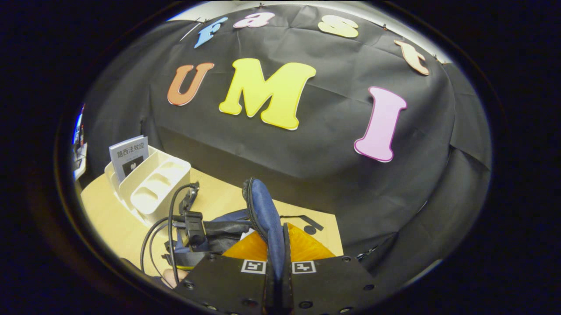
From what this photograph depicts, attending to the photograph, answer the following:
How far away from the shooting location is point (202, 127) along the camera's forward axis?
1.857 feet

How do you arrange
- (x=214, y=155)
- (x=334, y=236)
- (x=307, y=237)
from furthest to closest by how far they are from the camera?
(x=214, y=155)
(x=334, y=236)
(x=307, y=237)

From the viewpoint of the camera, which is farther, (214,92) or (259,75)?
(214,92)

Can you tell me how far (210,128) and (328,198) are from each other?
64.8cm

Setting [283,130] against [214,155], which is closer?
[283,130]

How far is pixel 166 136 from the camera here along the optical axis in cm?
60.4

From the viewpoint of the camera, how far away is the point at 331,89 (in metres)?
0.421

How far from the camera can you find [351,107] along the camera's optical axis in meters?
0.416

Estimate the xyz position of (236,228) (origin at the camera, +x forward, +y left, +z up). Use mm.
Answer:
(370, 139, -234)

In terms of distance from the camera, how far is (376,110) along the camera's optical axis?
376mm

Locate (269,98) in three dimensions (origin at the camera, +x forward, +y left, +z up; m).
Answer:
(0.484, 0.046, 0.274)

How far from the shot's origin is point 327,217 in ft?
2.026

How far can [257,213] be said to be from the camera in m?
0.124

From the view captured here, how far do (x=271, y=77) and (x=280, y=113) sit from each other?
0.571 feet

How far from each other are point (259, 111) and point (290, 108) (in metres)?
0.124

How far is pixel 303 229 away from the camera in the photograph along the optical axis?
0.510 meters

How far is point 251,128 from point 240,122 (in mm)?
61

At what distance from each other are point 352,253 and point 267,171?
0.810m

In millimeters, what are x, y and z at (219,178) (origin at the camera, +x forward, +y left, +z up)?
(653, 312, -98)

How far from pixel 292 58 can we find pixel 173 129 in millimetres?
711

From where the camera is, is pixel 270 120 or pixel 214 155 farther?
pixel 214 155

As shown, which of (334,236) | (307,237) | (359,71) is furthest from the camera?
(334,236)

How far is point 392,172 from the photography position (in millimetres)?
442
